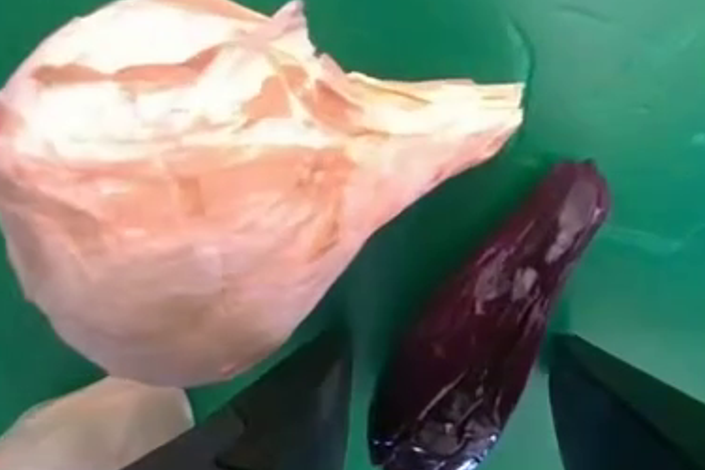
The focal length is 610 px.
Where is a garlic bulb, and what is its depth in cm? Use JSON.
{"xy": [198, 162], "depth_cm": 6.0}
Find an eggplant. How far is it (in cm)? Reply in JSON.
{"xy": [457, 371], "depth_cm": 8.8}
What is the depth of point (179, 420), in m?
0.099
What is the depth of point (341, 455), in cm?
9.2
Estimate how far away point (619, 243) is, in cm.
9.9
